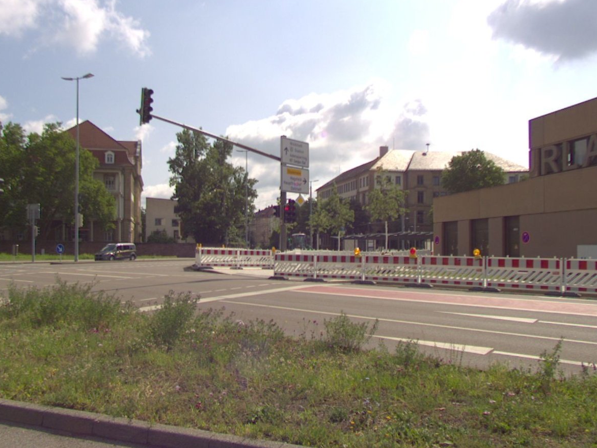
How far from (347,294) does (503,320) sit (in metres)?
5.05

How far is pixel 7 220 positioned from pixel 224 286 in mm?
60693

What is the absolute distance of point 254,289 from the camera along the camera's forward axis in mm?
15625

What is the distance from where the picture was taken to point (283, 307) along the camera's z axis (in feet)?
37.5

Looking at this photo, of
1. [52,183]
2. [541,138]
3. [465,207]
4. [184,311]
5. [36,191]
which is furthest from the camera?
[52,183]

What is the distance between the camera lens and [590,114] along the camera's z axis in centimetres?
2326

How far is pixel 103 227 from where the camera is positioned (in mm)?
73479

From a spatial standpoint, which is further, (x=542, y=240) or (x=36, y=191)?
(x=36, y=191)

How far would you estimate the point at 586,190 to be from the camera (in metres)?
23.4

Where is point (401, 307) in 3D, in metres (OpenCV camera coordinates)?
(2.27, 1.81, 11.54)

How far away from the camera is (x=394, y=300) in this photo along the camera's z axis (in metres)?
12.8

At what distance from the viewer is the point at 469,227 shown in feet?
103

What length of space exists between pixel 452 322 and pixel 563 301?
15.2 ft

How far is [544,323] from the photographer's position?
31.3ft

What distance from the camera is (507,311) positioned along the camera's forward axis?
11118 millimetres

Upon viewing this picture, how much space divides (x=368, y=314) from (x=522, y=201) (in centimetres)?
1964

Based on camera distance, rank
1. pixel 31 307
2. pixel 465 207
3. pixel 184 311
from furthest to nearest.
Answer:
pixel 465 207 > pixel 184 311 > pixel 31 307

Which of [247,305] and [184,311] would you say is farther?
[247,305]

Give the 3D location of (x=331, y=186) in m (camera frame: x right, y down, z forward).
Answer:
(2.16, -2.38, 34.19)

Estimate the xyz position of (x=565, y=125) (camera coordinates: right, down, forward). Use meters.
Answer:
(12.16, -4.39, 24.50)

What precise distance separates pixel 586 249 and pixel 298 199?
488 inches

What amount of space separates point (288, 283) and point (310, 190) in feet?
19.3

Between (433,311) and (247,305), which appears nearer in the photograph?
(433,311)
